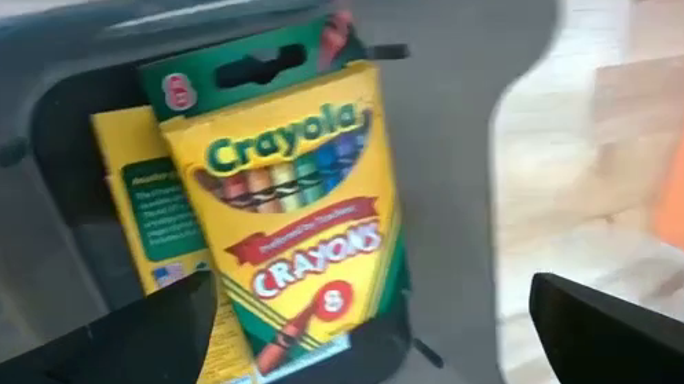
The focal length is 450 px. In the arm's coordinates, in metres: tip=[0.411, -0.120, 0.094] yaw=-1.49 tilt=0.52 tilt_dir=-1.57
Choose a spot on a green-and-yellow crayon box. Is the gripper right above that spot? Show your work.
Green-and-yellow crayon box: pixel (282, 157)
Spot straight below the gripper: (282, 213)
Offset right in the image ≈ 0.002 m
Offset up in the image ≈ 0.019 m
Image right, in the arm's axes = (cos(yaw), sin(yaw)) = (cos(-1.49), sin(-1.49)) = (0.081, -0.997)
Image up, in the arm's axes = (-sin(yaw), cos(yaw)) = (0.997, 0.081)
Move = offset right · image right + offset up · image up = 0.002 · (0.081, -0.997) + 0.019 · (0.997, 0.081) = (0.019, 0.000) m
New position = tip + move = (0.411, -0.120) + (0.019, 0.000) = (0.430, -0.120) m
Distance to move = √(0.019² + 0.000²) = 0.019 m
Lined up (within 0.02 m)? 0.019 < 0.02, so yes
